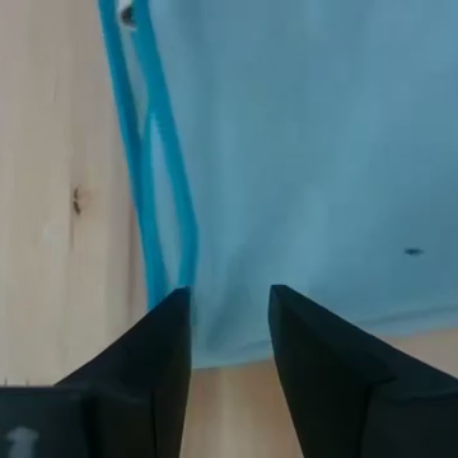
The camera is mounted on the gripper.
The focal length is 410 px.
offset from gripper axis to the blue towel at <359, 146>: 4.7 cm right and 3.5 cm up
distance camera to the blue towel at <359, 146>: 13.9 cm
